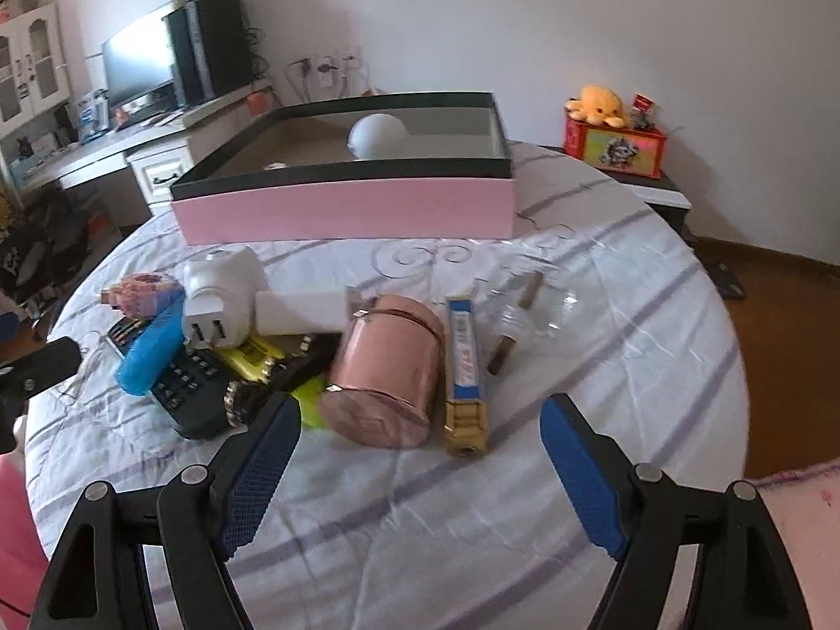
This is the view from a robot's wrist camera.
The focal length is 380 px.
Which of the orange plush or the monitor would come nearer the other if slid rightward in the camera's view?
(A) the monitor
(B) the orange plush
A

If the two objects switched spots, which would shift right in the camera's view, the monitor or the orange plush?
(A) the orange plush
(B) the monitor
B

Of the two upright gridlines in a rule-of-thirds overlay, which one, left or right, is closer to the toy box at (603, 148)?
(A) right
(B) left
A

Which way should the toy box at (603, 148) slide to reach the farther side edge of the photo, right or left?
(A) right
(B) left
B

